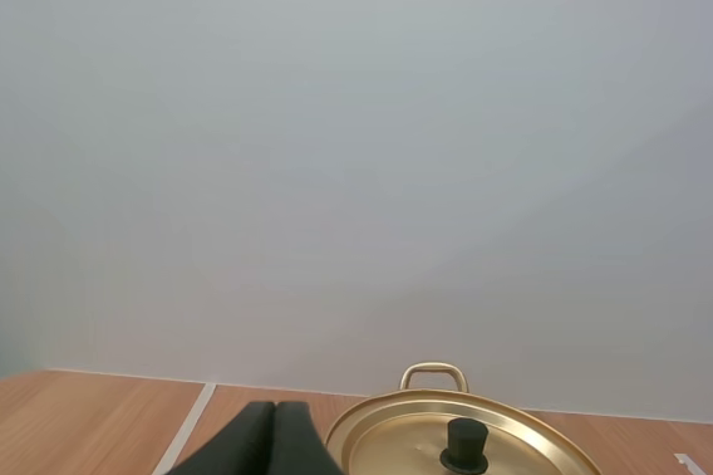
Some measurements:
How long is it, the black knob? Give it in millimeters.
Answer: 31 mm
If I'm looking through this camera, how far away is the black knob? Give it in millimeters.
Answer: 282 mm
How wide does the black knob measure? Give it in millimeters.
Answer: 20 mm
